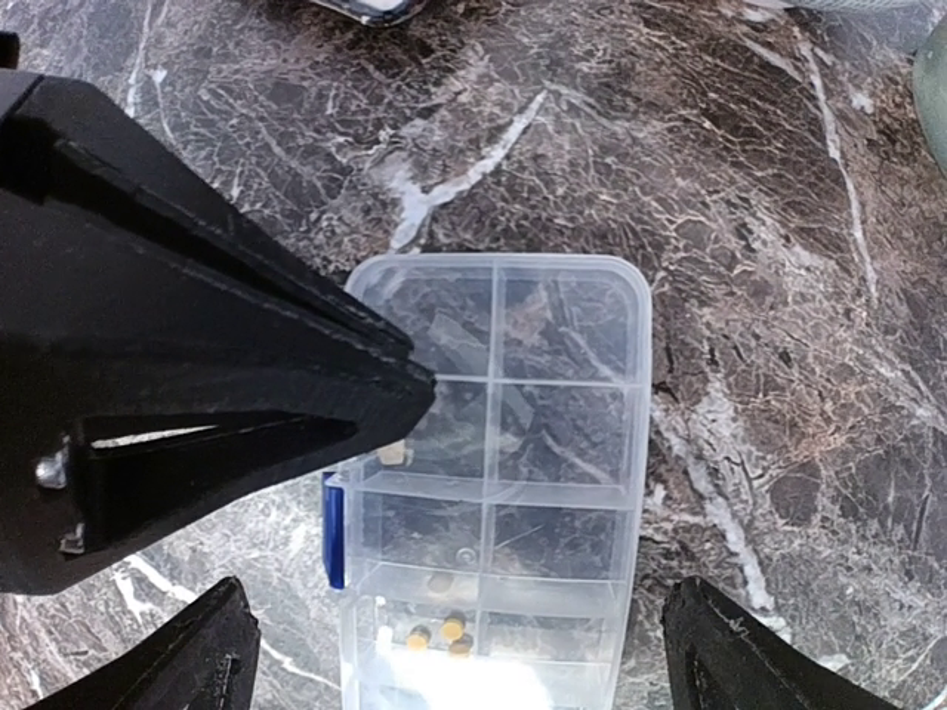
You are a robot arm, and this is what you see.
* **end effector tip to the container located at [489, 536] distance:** 2.9 cm.
